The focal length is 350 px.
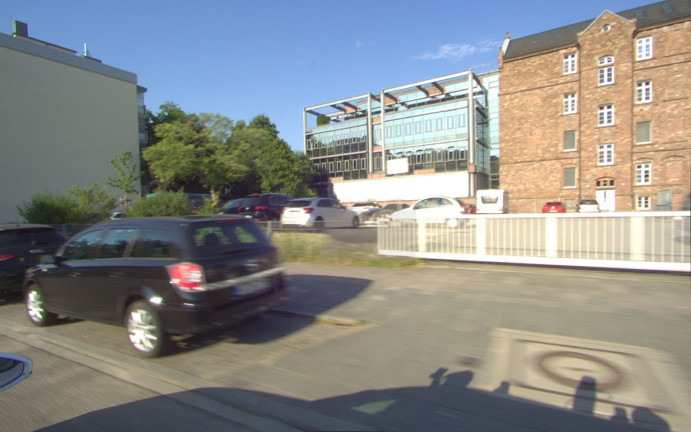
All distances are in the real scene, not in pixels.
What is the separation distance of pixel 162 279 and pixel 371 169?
4780cm

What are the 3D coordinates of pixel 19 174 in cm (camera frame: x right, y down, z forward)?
(-2734, -387, 2961)

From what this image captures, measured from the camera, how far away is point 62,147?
3156 cm

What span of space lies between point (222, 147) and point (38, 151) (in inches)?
1155

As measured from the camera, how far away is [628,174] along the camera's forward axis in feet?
113

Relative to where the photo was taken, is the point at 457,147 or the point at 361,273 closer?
the point at 361,273

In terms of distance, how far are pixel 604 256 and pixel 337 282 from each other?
630 centimetres

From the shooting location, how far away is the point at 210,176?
13.1 meters

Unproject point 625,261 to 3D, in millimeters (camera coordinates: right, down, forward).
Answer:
(6107, 807, 7728)

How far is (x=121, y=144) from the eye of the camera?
36.4 m

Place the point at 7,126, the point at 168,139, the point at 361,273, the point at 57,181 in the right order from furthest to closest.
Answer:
the point at 57,181 → the point at 7,126 → the point at 168,139 → the point at 361,273

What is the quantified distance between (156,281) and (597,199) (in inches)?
1677

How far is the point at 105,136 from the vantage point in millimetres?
35146

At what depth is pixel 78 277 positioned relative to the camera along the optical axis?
4.38 m

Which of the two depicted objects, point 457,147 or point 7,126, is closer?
point 7,126

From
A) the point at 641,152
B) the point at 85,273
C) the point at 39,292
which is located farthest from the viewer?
the point at 641,152

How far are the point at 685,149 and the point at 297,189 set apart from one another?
134 ft

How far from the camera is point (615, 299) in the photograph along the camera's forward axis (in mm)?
5149

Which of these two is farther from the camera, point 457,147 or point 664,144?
point 457,147

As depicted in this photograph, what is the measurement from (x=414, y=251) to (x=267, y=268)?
4.90 metres

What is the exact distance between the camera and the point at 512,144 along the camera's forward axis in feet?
132

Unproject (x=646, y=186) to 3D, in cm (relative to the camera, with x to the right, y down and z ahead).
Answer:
(2895, -335, 3404)

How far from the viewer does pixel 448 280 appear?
6.74 meters
